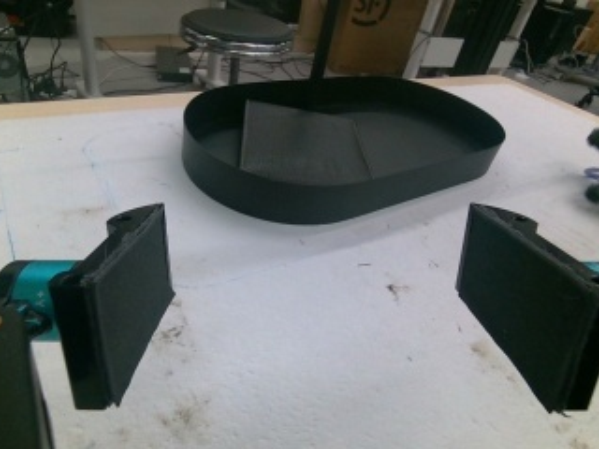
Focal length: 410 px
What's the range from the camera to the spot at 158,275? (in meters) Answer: Approximately 0.091 m.
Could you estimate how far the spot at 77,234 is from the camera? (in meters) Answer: Approximately 0.211 m.
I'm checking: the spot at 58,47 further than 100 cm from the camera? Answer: Yes.
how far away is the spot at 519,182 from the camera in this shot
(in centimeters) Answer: Approximately 36.1 cm.
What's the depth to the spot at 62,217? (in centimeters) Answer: Approximately 21.9 cm.
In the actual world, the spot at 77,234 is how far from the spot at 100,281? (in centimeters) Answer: Approximately 16.8 cm.
